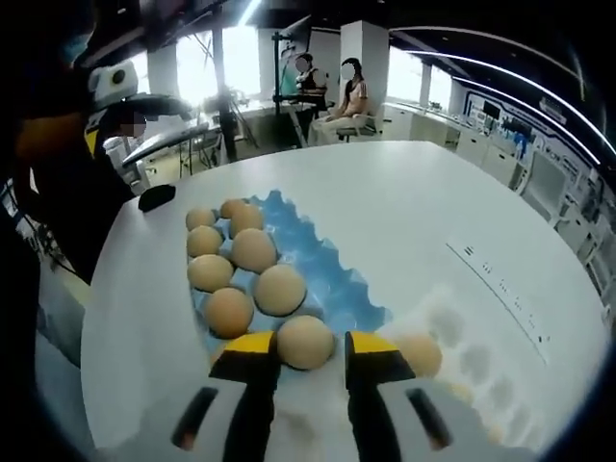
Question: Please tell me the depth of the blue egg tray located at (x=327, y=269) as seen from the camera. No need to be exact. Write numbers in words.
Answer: Nineteen centimetres

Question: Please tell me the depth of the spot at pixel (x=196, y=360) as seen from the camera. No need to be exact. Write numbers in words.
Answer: Fourteen centimetres

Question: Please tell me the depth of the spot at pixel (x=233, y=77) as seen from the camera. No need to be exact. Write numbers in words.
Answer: Two hundred seventy-two centimetres

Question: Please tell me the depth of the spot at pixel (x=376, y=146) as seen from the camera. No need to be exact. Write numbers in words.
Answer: Fifty-eight centimetres

